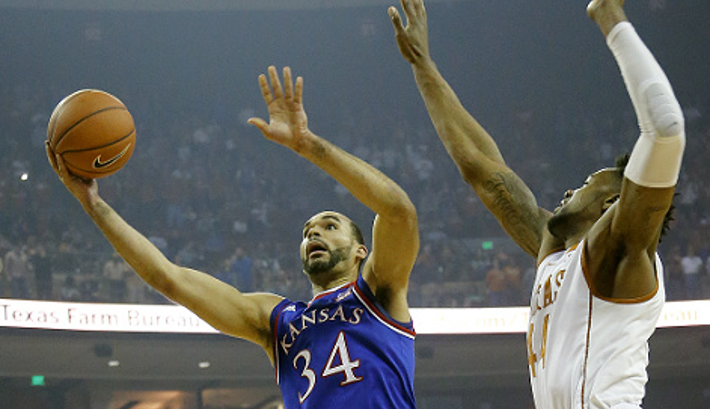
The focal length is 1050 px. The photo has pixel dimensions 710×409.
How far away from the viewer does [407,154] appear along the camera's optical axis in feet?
64.8

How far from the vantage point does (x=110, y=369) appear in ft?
54.4

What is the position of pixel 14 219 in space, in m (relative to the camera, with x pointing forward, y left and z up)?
(15.79, 5.17, -0.23)

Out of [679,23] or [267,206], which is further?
[679,23]

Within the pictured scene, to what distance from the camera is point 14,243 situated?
15.1 metres

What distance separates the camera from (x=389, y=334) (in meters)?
3.64

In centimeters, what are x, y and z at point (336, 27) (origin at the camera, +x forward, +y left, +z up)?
(2226, 39, 373)

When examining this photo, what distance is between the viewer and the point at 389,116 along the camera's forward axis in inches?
832

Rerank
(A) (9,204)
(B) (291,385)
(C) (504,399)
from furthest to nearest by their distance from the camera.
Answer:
1. (C) (504,399)
2. (A) (9,204)
3. (B) (291,385)

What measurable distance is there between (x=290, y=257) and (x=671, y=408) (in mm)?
7450

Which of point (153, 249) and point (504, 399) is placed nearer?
point (153, 249)

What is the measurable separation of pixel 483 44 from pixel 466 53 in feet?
1.29

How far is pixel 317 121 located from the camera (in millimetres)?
21536

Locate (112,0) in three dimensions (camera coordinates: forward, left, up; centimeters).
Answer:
(2067, 479, 401)

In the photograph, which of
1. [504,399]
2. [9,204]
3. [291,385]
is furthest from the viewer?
[504,399]

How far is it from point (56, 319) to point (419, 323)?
5.26m

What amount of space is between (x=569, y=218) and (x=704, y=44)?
19.6 metres

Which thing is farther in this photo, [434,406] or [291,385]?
[434,406]

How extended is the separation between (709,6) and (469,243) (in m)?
8.27

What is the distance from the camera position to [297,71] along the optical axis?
2201 cm

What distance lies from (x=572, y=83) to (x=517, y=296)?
23.6ft

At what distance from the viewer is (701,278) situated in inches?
633

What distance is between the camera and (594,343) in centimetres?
278
